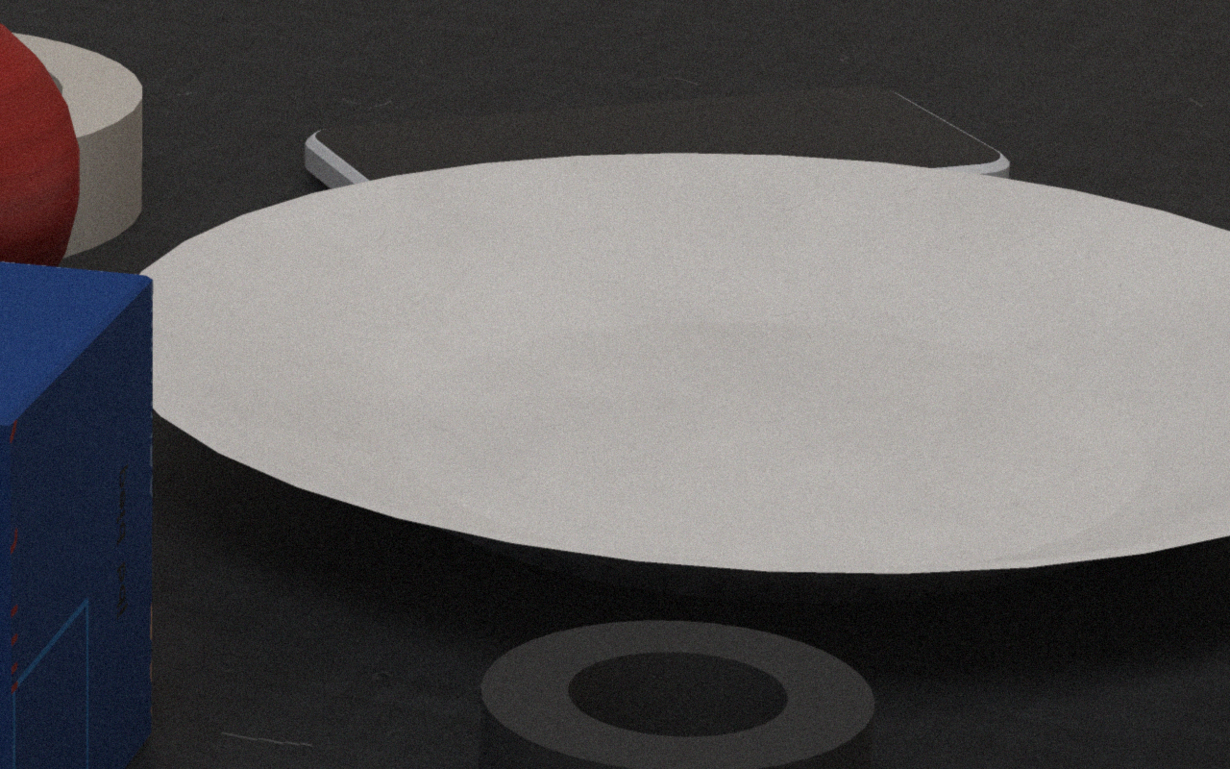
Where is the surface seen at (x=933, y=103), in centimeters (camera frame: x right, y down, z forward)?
(7.3, -6.4, 106.2)

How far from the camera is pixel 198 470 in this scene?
812mm

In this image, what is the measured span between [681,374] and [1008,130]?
20.7 cm

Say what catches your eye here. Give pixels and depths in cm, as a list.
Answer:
- plate (722,368): 86.2 cm

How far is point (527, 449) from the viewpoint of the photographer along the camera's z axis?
0.82 metres

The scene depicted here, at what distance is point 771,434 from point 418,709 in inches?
5.33

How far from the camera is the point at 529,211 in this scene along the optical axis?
0.91 meters

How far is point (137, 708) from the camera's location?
2.264 ft

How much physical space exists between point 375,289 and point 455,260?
2.3cm

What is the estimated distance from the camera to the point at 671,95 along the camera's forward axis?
1.06 metres

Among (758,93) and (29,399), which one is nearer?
(29,399)

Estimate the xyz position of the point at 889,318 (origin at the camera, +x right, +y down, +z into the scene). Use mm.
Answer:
(53, -13, 890)

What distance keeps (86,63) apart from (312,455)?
213 millimetres

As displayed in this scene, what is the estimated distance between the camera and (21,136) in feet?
2.75

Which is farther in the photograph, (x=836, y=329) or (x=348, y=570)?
(x=836, y=329)

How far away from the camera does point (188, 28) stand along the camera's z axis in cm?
110.2

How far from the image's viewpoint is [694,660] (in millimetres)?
689

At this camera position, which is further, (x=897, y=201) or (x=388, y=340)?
(x=897, y=201)
